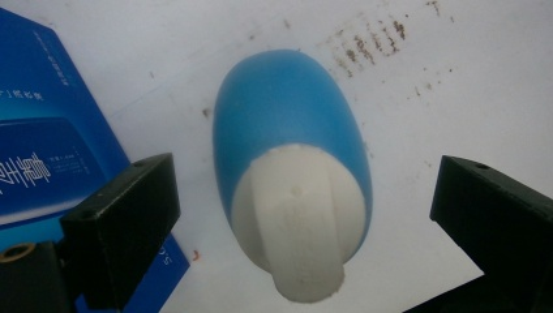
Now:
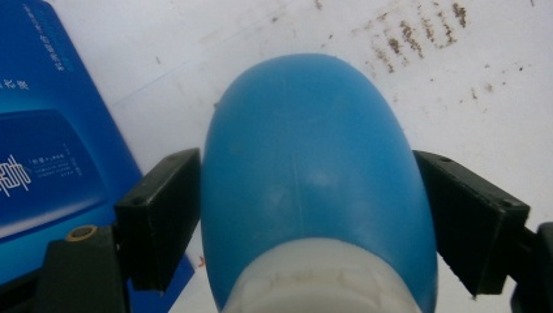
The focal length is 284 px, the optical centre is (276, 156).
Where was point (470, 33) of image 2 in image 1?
[409, 43]
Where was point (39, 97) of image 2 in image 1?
[51, 106]
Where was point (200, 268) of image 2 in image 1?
[194, 261]
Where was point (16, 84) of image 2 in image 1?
[33, 95]
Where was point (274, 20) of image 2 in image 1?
[251, 38]
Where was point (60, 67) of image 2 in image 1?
[65, 82]
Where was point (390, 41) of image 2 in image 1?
[347, 51]
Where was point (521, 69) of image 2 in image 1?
[450, 71]
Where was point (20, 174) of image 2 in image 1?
[41, 168]
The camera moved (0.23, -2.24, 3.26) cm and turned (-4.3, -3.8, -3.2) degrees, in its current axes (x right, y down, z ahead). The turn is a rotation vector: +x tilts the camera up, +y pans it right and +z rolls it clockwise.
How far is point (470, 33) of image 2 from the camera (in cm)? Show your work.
Same point in image 1: (409, 43)
Lens distortion: small
With the camera's turn undone = (409, 43) rotated by (4.3, 3.8, 3.2) degrees = (445, 22)
Shift in x = 445 - 470 = -25 px
Pixels from centre = 445 - 276 = 169 px
Depth = (focal length * move right - pixels from centre * move ahead) / shift = (284 * 0.23 - 169 * 3.26) / (-25) = (65.32 - 550.94) / (-25) = -485.62 / (-25) = 19.4 cm
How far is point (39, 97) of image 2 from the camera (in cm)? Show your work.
Same point in image 1: (51, 106)
Lens distortion: small
With the camera's turn undone = (51, 106) rotated by (4.3, 3.8, 3.2) degrees = (80, 75)
Shift in x = 80 - 39 = 41 px
Pixels from centre = 80 - 276 = -196 px
Depth = (focal length * move right - pixels from centre * move ahead) / shift = (284 * 0.23 - (-196) * 3.26) / 41 = (65.32 - (-638.96)) / 41 = 704.28 / 41 = 17.2 cm
